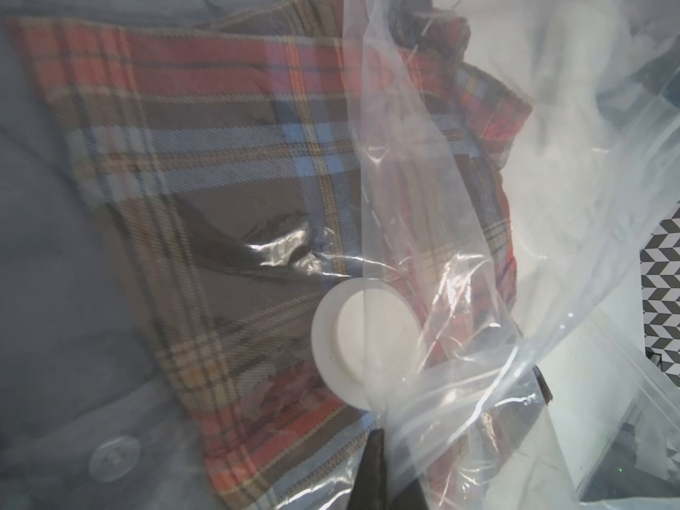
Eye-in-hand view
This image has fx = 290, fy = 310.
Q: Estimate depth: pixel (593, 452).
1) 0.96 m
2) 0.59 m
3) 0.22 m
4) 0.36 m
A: 4
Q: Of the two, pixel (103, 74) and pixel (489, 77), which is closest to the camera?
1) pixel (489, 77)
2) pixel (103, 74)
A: 2
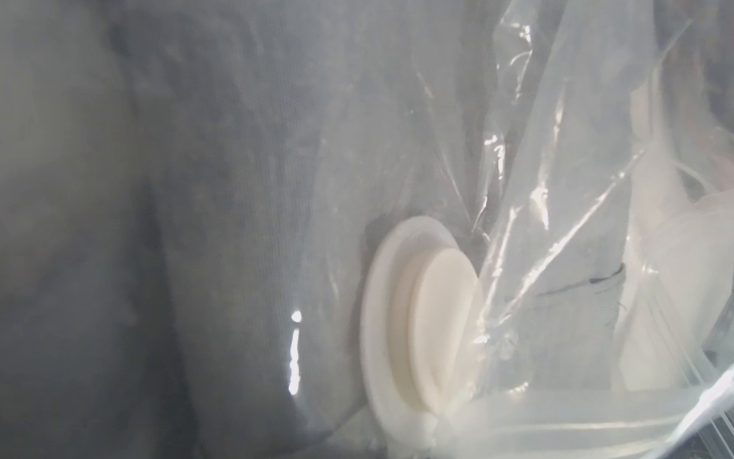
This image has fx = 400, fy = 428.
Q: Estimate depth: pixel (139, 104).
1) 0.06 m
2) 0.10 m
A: 1
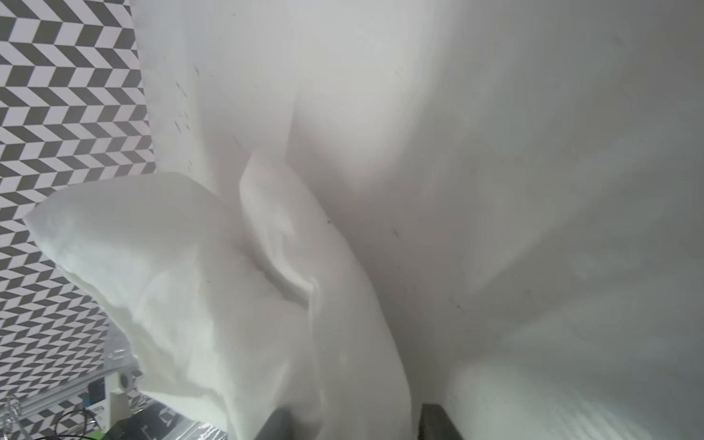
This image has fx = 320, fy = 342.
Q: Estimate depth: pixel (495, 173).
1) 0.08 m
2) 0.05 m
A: 1
